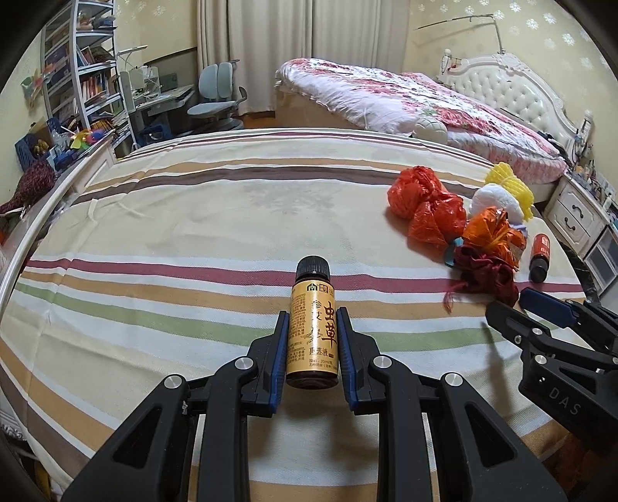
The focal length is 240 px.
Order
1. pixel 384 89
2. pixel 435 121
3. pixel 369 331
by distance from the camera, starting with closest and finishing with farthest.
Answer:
pixel 369 331
pixel 435 121
pixel 384 89

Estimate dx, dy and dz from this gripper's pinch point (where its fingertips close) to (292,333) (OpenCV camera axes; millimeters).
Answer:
(-9, -2, -27)

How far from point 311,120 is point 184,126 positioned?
185.4cm

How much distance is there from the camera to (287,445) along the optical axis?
0.087 meters

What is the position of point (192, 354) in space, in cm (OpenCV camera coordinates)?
(-6.8, 5.4, 11.5)

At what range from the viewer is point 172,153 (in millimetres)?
310

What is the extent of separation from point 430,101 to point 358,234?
2.785 feet

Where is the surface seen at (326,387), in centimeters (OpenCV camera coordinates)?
(0.7, 5.8, 9.7)

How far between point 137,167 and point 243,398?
396mm

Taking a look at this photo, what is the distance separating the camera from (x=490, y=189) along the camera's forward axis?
17.7 centimetres

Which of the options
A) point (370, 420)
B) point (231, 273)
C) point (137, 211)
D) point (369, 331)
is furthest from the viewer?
point (137, 211)

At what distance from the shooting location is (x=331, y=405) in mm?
102

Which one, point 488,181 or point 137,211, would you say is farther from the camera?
point 488,181

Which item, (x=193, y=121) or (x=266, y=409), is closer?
(x=266, y=409)

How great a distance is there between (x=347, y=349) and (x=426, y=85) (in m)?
2.450

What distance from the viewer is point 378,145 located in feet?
1.042

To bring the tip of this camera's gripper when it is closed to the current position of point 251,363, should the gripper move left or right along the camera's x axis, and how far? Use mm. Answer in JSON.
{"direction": "left", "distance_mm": 22}

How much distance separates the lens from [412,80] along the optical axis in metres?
1.651

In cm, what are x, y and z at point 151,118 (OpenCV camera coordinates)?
(-150.1, -132.6, 154.1)

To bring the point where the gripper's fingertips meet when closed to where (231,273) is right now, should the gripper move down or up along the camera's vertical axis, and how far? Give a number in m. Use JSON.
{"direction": "up", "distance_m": 0.026}

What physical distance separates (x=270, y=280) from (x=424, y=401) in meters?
0.116

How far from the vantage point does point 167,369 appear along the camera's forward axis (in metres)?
0.107

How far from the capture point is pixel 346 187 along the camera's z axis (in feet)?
0.752

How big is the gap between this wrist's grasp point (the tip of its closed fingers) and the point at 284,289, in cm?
2.9

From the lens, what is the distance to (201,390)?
68mm

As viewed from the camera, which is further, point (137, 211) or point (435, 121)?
point (435, 121)

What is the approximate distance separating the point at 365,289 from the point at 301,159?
0.631ft
